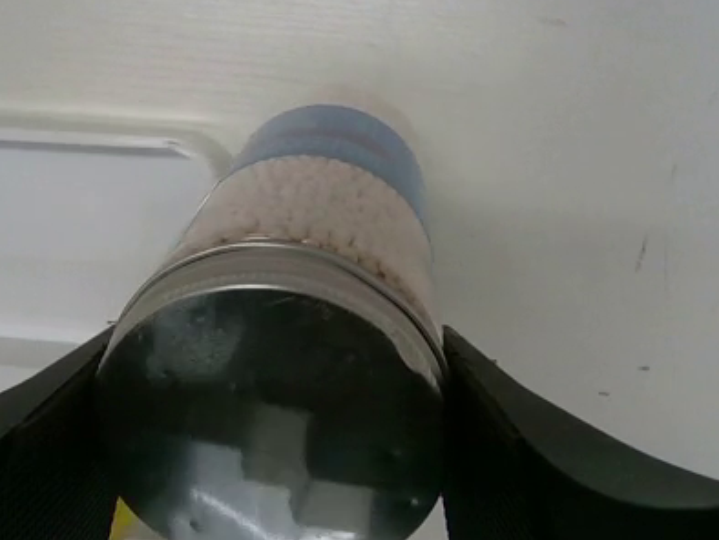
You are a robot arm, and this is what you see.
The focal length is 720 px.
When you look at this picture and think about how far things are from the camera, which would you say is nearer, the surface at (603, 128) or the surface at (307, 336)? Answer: The surface at (307, 336).
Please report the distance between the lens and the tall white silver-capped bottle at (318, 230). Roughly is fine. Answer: 127 mm.
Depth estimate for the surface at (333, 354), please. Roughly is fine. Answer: 109 mm.
